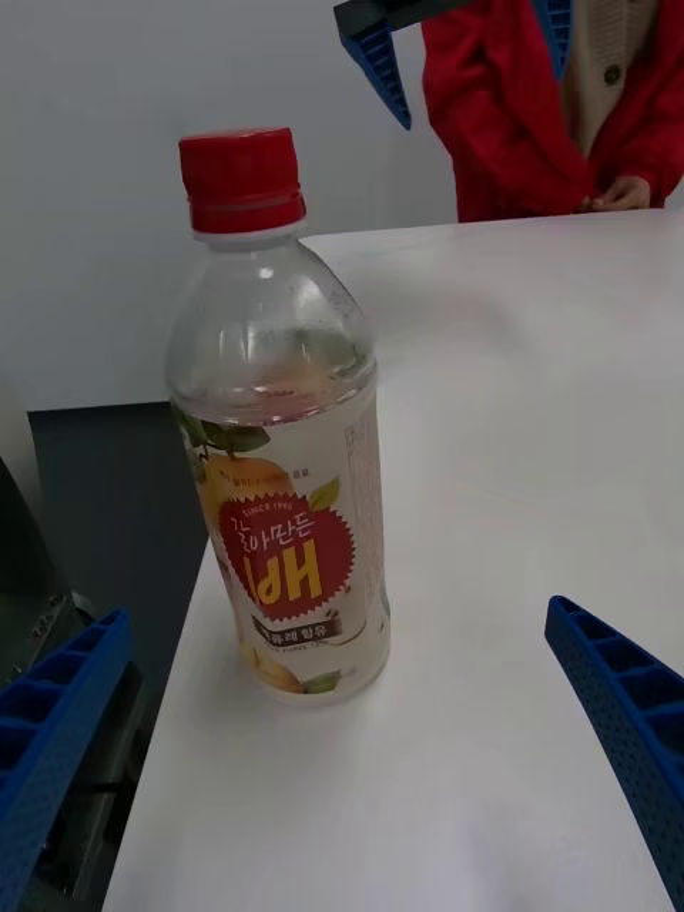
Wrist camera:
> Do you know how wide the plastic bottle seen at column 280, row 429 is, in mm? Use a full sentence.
Edge to edge, the plastic bottle seen at column 280, row 429 spans 61 millimetres.
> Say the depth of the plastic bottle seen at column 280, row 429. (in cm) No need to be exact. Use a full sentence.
From where the picture was taken, the plastic bottle seen at column 280, row 429 is about 15 centimetres away.
